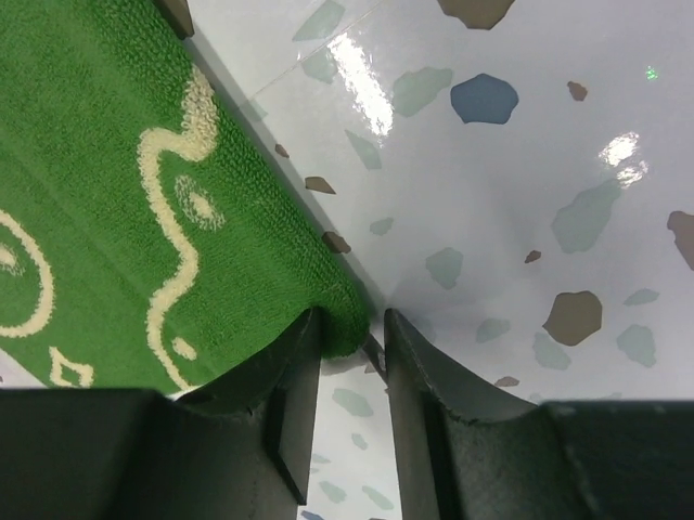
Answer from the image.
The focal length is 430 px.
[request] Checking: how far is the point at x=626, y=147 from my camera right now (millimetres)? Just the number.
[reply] 99
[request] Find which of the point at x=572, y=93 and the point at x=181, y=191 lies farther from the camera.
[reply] point at x=181, y=191
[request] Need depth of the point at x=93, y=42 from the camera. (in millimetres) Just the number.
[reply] 118
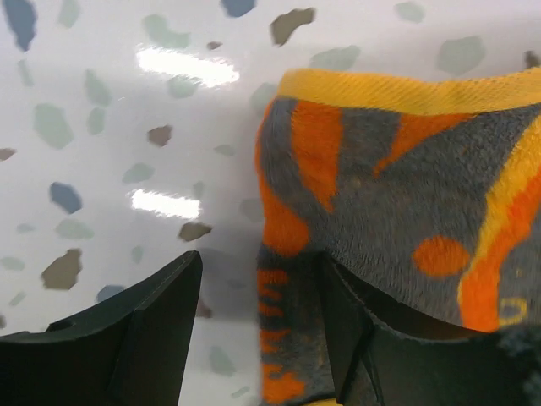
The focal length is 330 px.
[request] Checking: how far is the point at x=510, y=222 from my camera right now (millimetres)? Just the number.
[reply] 139
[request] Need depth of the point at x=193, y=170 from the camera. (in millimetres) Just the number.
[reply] 144
